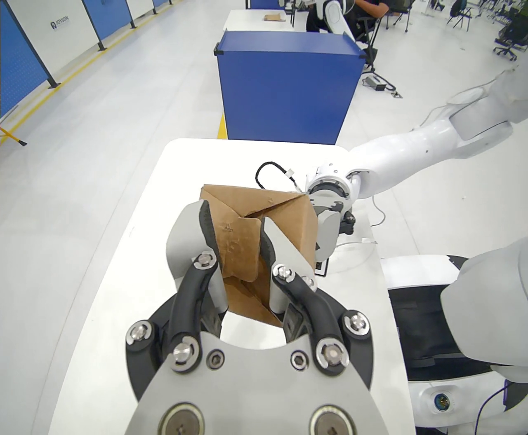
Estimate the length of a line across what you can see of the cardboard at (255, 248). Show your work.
Actual size ~ 9.2 cm
Opposite edges: (250, 318), (260, 189)
Size in the image = sqrt((260 - 250)**2 + (318 - 189)**2) = 129 px
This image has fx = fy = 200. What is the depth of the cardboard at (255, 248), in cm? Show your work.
Depth = focal length * actual size / size in the image = 200 * 9.2 / 129 = 14.3 cm
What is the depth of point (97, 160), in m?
1.594
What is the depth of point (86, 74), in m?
2.548
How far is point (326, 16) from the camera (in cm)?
166.9
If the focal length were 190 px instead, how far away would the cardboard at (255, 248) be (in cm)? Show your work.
Depth = focal length * actual size / size in the image = 190 * 9.2 / 129 = 13.6 cm
